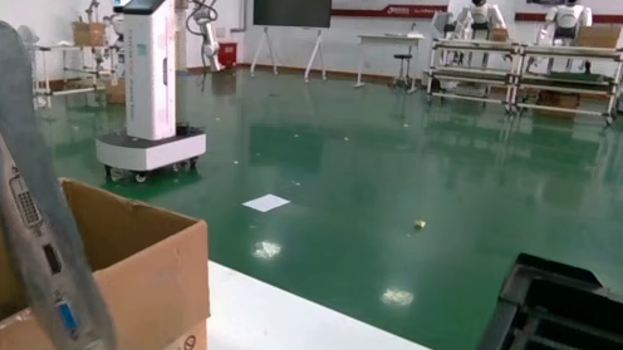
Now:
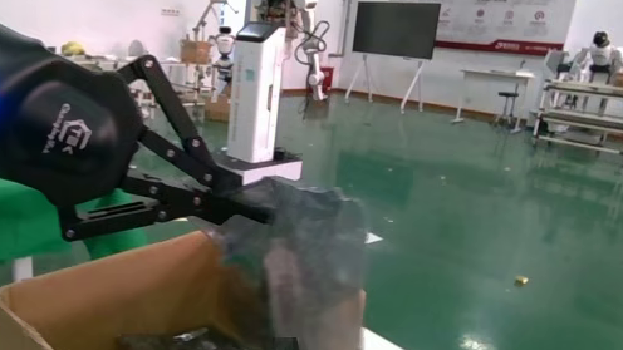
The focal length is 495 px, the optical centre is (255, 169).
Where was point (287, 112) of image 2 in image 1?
[192, 89]
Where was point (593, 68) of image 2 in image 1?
[474, 26]
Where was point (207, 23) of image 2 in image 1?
[100, 3]
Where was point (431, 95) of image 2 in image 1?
[333, 63]
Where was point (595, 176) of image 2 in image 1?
[484, 125]
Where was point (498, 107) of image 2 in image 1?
[394, 69]
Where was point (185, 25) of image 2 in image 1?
[76, 7]
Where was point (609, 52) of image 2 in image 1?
[486, 10]
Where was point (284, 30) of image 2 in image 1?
[173, 1]
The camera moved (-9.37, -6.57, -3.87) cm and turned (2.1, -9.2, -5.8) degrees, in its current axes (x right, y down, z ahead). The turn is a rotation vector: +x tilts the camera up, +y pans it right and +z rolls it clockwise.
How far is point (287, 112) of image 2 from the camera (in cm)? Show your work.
Match in image 1: (192, 89)
Lens distortion: small
With the camera's turn undone = (192, 89) rotated by (-2.1, 9.2, 5.8) degrees = (279, 106)
Disparity in x = 279 - 287 = -8 px, too small to triangulate
Depth by eye ≈ 667.4 cm
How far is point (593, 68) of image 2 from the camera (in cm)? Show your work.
Match in image 1: (474, 26)
Lens distortion: small
With the camera's turn undone = (474, 26) rotated by (-2.1, 9.2, 5.8) degrees = (589, 62)
Disparity in y = 62 - 68 = -6 px, too small to triangulate
Depth by eye ≈ 558.7 cm
